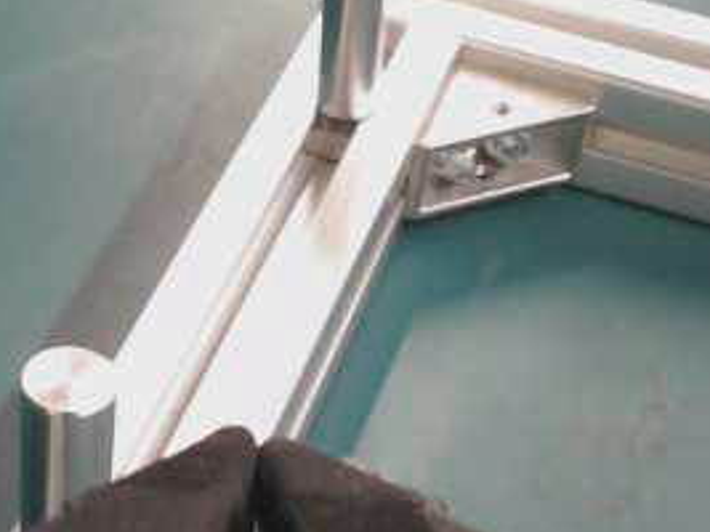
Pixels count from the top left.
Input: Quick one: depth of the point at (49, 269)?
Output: 33.0 centimetres
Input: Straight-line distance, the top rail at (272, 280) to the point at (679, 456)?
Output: 8.2 centimetres
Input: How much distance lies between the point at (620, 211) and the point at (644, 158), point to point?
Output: 1.2 centimetres
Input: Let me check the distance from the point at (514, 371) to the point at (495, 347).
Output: 0.7 centimetres
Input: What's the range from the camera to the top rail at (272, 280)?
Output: 30.5 centimetres
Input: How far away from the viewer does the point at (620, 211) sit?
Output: 36.4 centimetres
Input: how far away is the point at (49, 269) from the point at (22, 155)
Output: 3.5 centimetres
